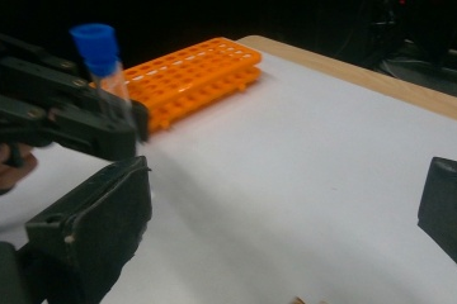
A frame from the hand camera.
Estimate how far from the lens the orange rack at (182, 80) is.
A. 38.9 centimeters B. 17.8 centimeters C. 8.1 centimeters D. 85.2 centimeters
A
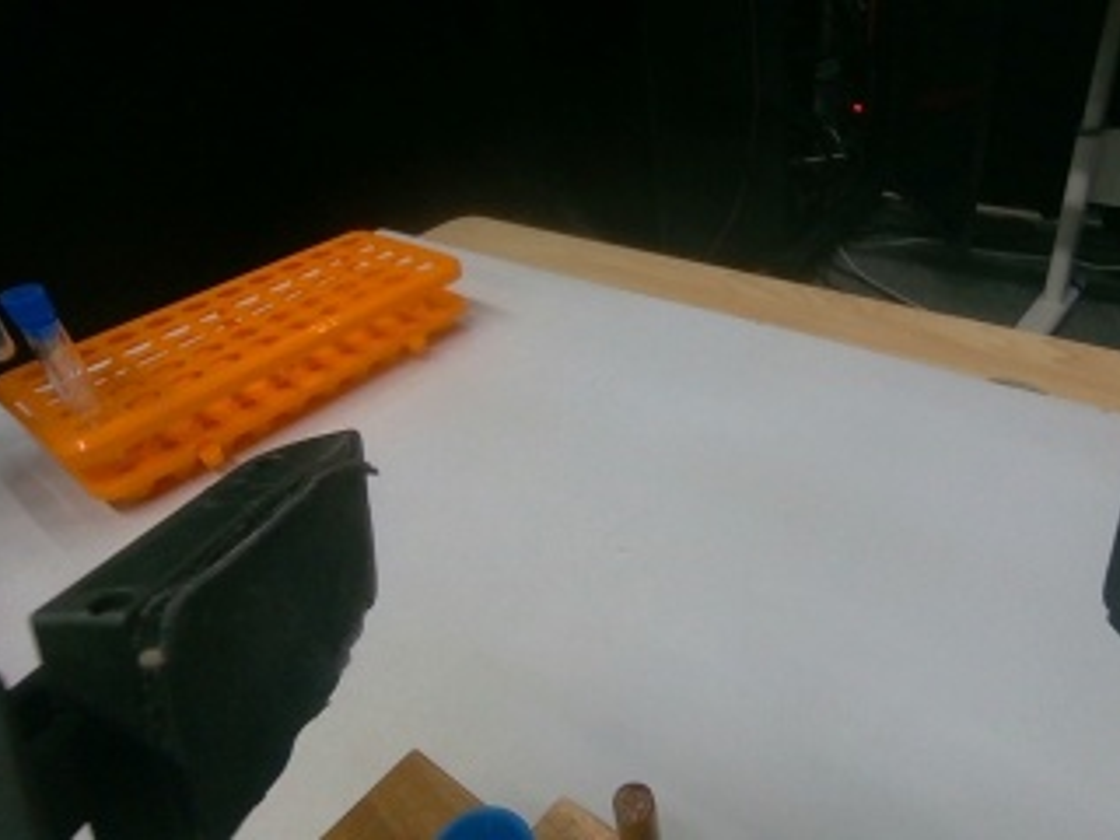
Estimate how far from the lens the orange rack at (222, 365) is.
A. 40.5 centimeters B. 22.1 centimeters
A
